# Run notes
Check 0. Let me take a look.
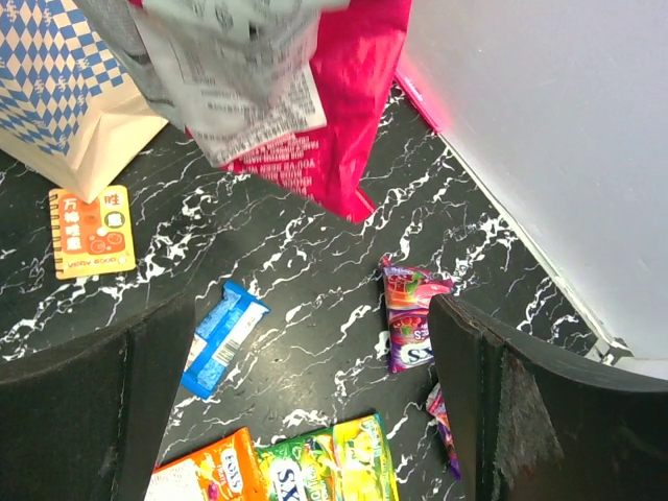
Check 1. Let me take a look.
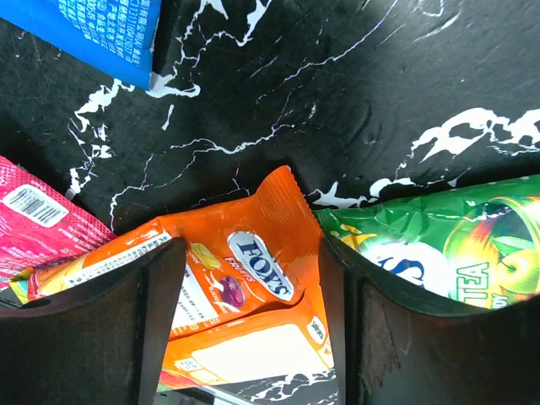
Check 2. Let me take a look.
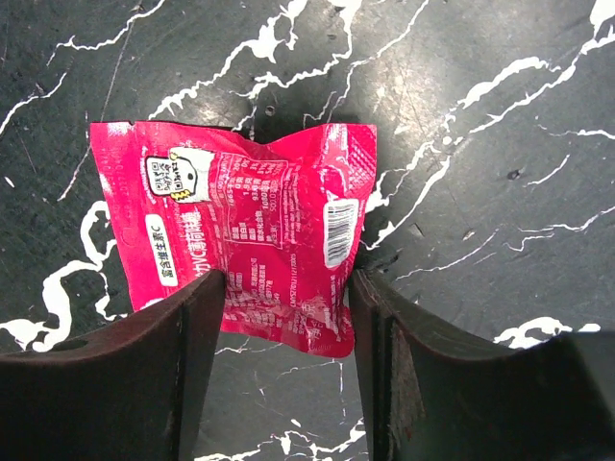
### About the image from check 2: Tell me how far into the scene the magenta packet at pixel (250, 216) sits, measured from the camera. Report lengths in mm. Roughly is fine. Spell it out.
one hundred twenty-six millimetres

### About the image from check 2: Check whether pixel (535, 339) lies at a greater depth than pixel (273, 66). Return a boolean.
true

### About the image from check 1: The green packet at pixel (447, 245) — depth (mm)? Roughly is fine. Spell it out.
one hundred thirty-two millimetres

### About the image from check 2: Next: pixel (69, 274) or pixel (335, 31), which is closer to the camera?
pixel (335, 31)

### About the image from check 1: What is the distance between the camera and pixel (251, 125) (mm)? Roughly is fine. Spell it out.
one hundred twenty millimetres

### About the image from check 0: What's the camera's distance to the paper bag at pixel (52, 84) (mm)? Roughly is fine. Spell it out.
three hundred twenty-eight millimetres

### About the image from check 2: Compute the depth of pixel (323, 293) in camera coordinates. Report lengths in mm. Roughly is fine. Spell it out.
one hundred thirty-two millimetres

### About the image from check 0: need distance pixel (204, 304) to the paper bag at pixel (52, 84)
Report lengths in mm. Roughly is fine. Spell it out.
two hundred sixty-six millimetres

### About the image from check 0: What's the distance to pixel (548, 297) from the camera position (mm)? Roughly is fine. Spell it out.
six hundred forty-four millimetres

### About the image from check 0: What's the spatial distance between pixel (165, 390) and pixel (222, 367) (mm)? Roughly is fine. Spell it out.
three hundred sixty-eight millimetres

